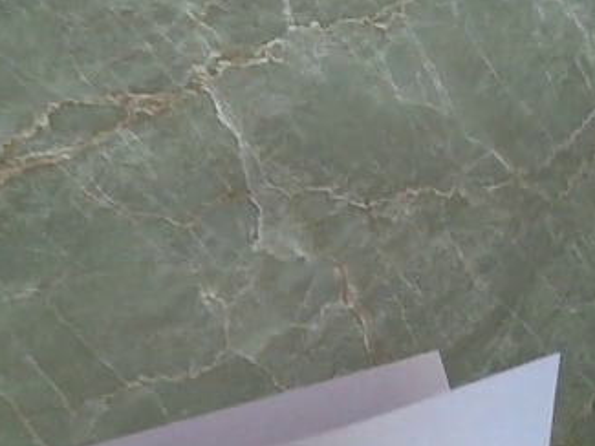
closer: pixel column 193, row 309 or pixel column 372, row 114 ... pixel column 193, row 309
closer: pixel column 500, row 410 or pixel column 176, row 291 ... pixel column 176, row 291
closer: pixel column 249, row 198 or pixel column 451, row 167 ... pixel column 249, row 198
sensor-to-paper at column 454, row 430 distance ... 167 millimetres
range to pixel column 407, row 388 ... 164 millimetres
